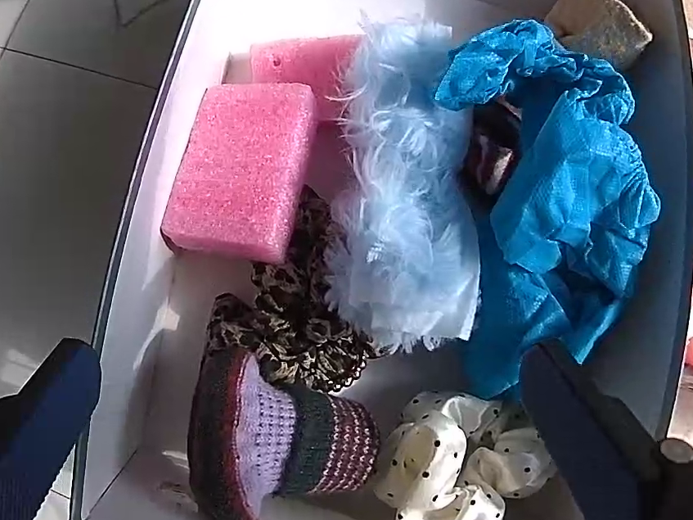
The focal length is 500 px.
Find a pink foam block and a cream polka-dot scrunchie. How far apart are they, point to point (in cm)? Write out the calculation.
Pink foam block: at (232, 201), depth ≈ 18.3 cm
Cream polka-dot scrunchie: at (455, 456), depth ≈ 16.6 cm
Difference in the image plane ≈ 12.7 cm
Depth difference = 18.3 - 16.6 = 1.7 cm
Distance = sqrt(difference in the image plane^2 + depth difference^2) = sqrt(12.7^2 + 1.7^2) = 12.8 cm
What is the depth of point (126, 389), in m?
0.169
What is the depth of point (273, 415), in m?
0.169
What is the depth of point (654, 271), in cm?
17.1
